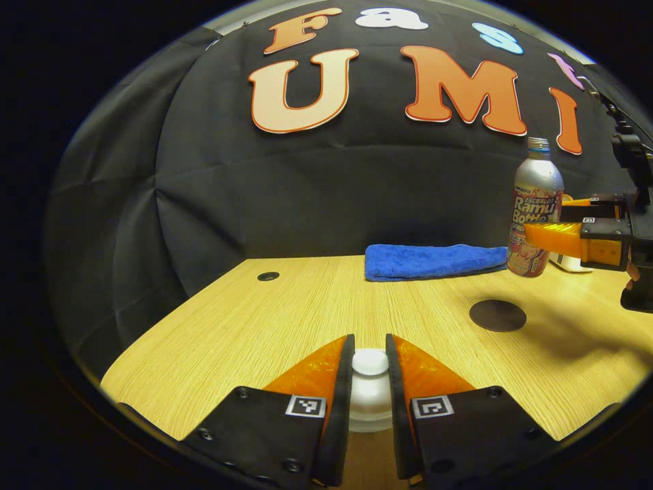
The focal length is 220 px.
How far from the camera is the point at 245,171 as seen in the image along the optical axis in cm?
55.1

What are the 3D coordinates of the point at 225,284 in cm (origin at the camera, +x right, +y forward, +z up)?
(-25.0, 48.4, -10.4)

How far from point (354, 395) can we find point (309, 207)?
52.8 centimetres

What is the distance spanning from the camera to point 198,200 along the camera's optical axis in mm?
563

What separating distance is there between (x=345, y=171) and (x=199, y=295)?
1.573 ft

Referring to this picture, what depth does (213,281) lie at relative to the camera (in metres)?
0.648

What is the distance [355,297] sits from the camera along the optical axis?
380 mm

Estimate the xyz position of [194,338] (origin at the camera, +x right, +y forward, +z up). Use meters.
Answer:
(-0.211, 0.261, -0.156)

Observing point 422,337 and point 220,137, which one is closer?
point 422,337

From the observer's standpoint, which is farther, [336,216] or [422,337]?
[336,216]

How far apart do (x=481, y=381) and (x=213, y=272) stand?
731 mm

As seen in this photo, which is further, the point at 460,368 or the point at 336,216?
the point at 336,216

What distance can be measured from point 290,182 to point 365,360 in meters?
0.529

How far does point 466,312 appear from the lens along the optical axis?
261mm

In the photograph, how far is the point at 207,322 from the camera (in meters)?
0.311

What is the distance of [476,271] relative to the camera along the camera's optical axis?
377 mm

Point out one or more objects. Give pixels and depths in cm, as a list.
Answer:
- blue towel (433, 261): 43.1 cm
- wooden table (283, 320): 32.6 cm

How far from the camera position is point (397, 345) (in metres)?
0.121
